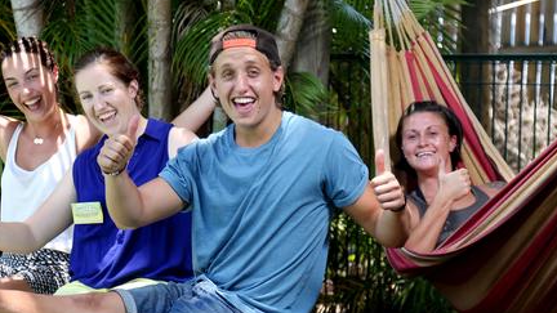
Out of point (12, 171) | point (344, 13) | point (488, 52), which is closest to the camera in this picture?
point (12, 171)

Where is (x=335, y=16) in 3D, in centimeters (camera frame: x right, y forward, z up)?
(23, 534, 55)

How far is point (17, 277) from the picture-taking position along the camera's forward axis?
4275 millimetres

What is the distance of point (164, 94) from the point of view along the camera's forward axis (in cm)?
522

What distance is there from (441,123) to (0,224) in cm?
146

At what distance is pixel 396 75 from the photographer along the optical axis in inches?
181

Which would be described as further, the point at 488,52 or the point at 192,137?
the point at 488,52

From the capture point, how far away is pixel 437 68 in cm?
464

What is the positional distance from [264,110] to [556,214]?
0.93m

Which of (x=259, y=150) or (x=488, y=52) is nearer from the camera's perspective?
(x=259, y=150)

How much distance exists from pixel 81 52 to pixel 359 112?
1.23 m

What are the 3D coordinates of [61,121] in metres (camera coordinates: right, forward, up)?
(-0.74, 4.57, 0.12)

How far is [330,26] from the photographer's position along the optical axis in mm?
5339

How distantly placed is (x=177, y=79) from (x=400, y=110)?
1.12m

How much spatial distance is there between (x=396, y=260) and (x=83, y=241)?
95cm

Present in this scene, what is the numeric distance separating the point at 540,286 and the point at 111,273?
1.29 m

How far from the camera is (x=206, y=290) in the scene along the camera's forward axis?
365cm

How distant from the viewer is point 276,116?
3.75m

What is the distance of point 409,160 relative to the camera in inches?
174

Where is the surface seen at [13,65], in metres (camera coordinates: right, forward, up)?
(-0.88, 4.47, 0.30)

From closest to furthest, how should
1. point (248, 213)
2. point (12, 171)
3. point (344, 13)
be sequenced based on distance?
1. point (248, 213)
2. point (12, 171)
3. point (344, 13)

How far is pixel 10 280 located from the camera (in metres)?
4.25

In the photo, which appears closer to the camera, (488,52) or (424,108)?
(424,108)
